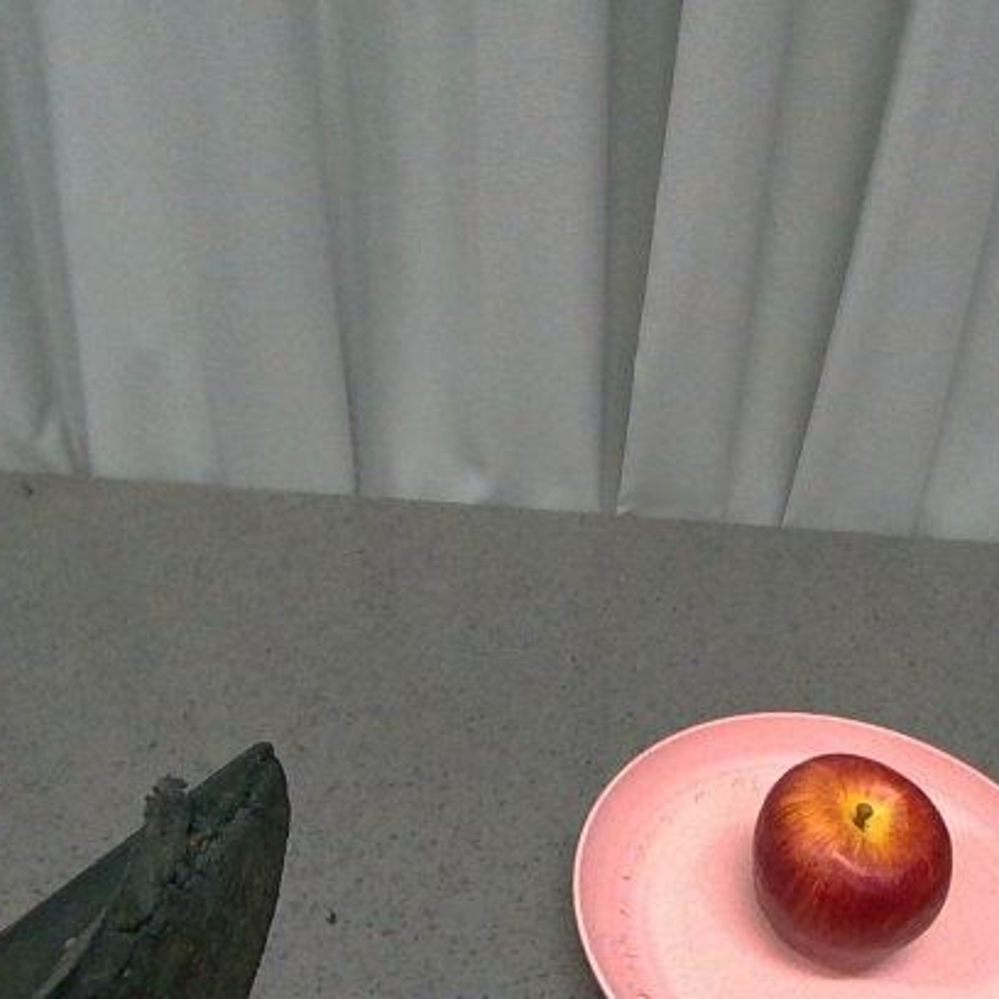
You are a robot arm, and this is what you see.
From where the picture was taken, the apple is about 37.7 cm away.
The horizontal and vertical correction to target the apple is 8.9 cm to the right and 20.3 cm down.
